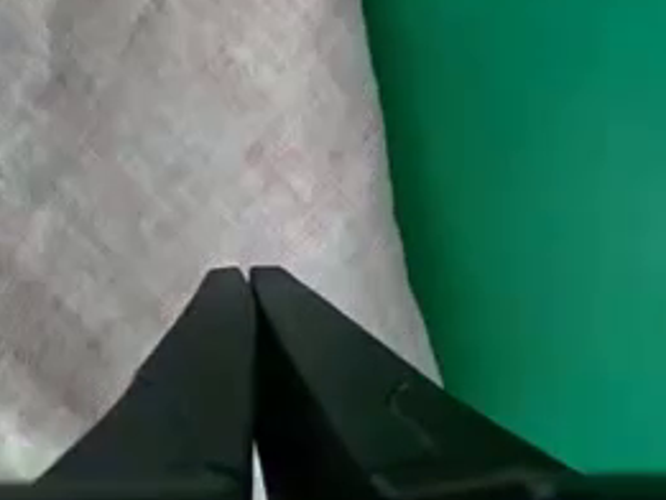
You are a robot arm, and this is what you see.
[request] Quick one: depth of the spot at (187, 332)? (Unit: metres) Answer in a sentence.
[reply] The distance between the lens and the spot at (187, 332) is 0.084 meters.
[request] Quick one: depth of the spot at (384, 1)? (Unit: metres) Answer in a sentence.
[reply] In camera coordinates, the spot at (384, 1) has a depth of 0.163 meters.
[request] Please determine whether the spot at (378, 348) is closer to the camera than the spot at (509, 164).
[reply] yep
